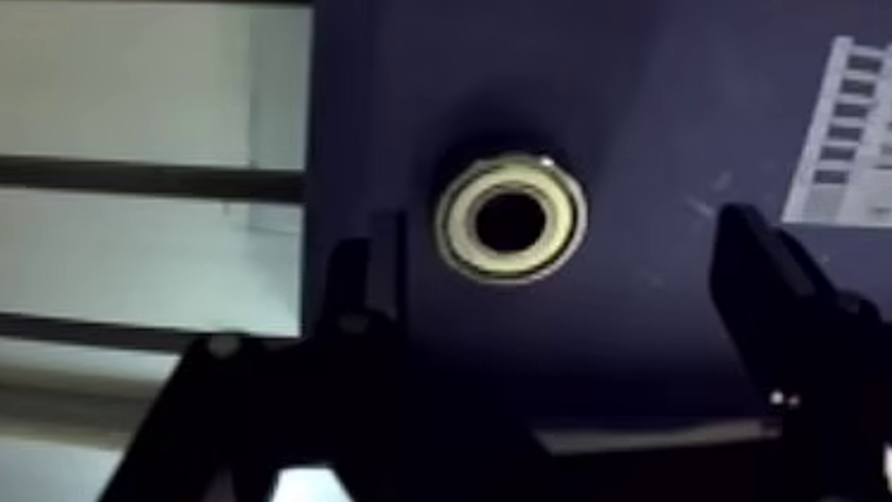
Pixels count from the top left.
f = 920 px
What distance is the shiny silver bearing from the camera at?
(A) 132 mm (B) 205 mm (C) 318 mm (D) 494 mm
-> B
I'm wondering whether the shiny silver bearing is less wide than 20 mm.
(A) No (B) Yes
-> A
